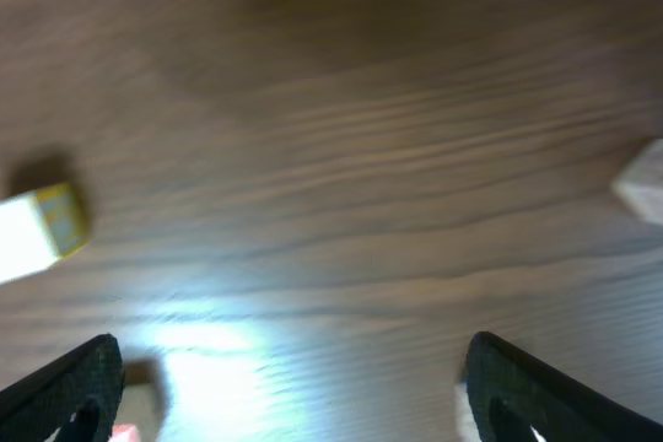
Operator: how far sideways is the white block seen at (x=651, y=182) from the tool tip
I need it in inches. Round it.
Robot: 6 inches to the right
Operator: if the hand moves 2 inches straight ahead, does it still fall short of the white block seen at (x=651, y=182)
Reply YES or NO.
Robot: YES
